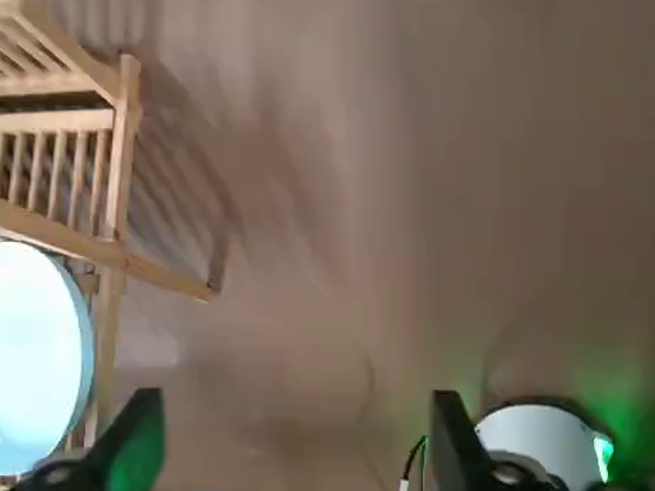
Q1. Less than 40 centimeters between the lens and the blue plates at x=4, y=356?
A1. no

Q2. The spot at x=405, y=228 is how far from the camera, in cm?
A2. 57.6

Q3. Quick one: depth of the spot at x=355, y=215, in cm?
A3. 57.7

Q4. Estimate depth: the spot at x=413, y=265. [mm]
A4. 601

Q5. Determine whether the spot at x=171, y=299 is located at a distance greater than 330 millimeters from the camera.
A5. yes

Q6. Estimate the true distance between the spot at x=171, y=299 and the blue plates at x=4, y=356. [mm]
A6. 219

